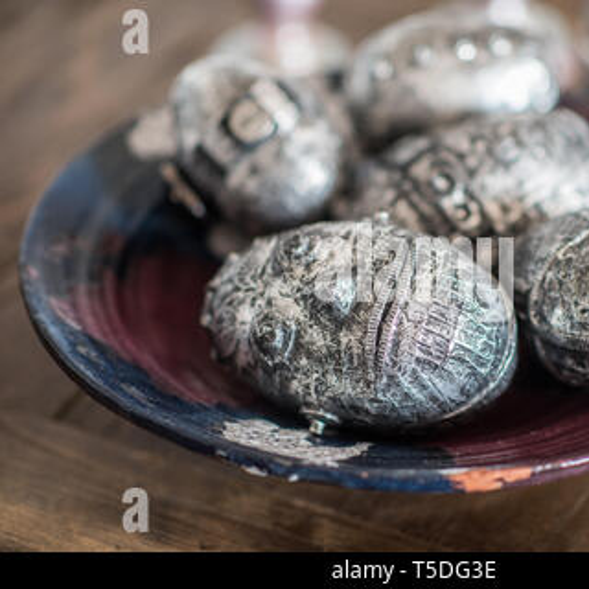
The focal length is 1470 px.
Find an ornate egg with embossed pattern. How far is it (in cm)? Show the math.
Location: (361, 326)
Endpoints: (207, 300), (512, 348)
Span in the image = sqrt((512 - 207)**2 + (348 - 300)**2) = 309 px
Real span ~ 6.2 cm
Depth = focal length * real span / span in the image = 1470 * 6.2 / 309 = 29.5 cm
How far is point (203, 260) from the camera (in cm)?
36.6
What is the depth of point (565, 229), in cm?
31.1
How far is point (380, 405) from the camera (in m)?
0.293
